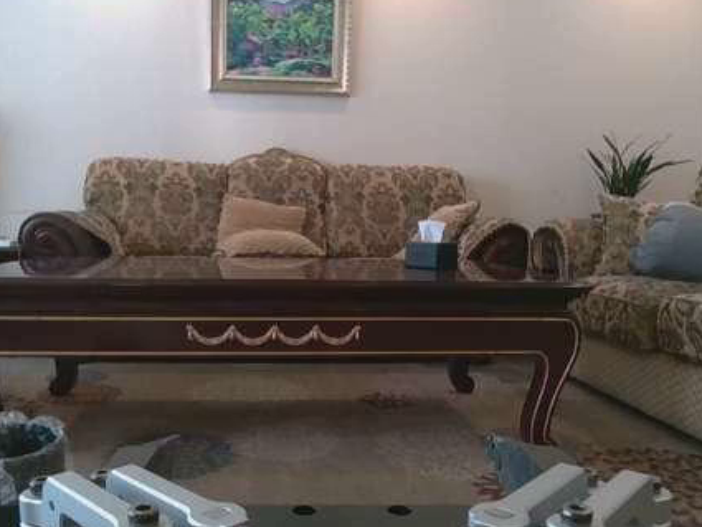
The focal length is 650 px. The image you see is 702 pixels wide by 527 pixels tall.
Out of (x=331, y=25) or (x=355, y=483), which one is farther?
(x=331, y=25)

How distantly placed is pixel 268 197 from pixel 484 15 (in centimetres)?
165.8

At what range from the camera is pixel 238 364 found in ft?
9.054

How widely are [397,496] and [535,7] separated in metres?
3.238

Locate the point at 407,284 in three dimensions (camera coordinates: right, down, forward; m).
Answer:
(0.142, 0.057, 1.691)

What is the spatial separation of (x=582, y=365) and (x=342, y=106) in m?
2.016

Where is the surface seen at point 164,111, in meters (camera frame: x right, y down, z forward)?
(-1.054, -0.856, 3.625)

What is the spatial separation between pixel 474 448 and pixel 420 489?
36.6cm

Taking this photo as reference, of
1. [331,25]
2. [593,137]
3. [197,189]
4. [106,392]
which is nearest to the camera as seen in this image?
[106,392]

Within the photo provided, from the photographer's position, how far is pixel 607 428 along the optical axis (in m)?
2.125

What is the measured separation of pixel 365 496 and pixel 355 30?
2896mm

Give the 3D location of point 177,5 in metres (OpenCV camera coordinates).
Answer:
(-0.965, -1.428, 3.594)

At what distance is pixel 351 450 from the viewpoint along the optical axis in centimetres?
184.9

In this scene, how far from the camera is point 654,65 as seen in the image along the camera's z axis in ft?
13.143

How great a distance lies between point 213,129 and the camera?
12.048ft

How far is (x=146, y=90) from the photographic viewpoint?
11.818 feet

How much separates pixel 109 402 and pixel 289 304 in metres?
0.967

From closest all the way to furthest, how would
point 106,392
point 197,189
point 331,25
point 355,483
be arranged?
point 355,483, point 106,392, point 197,189, point 331,25

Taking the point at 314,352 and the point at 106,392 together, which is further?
the point at 106,392

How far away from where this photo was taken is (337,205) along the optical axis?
348.2 cm

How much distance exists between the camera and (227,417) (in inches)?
82.80

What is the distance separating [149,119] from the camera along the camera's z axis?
3.616 m

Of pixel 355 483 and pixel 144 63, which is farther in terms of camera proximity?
pixel 144 63
